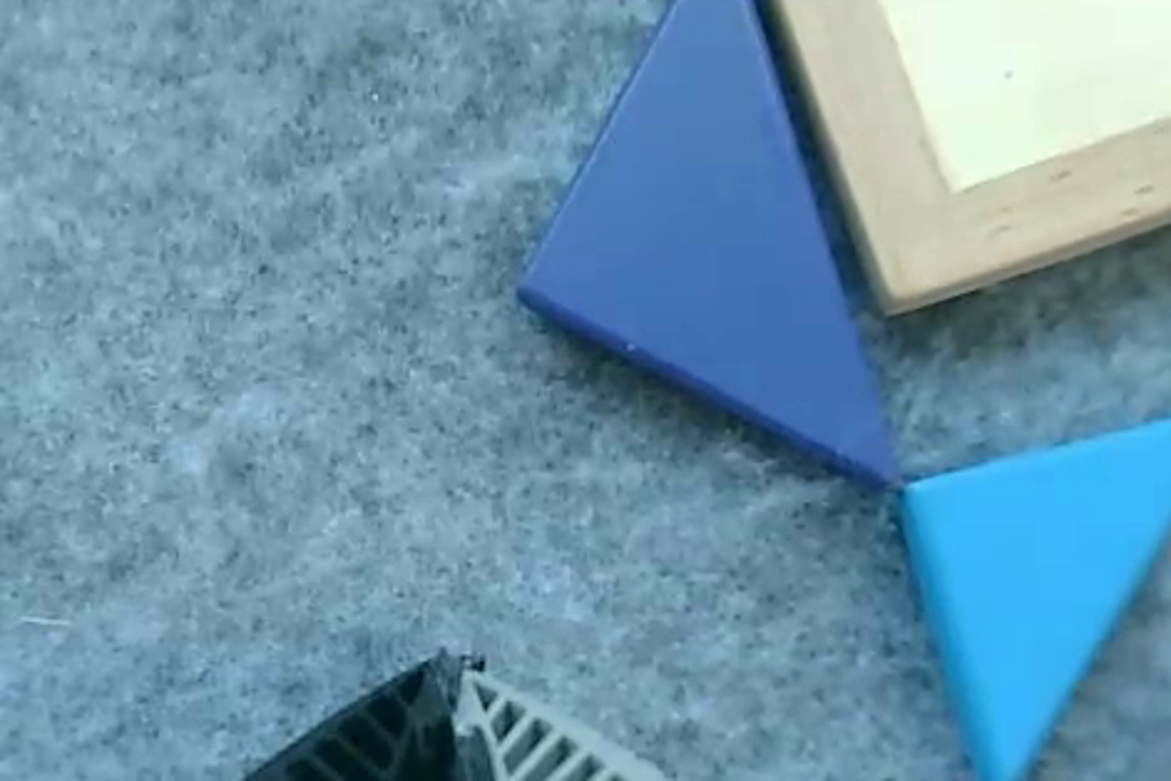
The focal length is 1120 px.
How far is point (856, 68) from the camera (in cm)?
12.1
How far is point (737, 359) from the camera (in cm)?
12.1
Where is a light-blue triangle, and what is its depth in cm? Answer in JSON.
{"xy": [1033, 545], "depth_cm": 11.4}
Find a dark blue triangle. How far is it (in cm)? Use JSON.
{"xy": [684, 254], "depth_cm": 12.2}
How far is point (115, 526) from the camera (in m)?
0.142
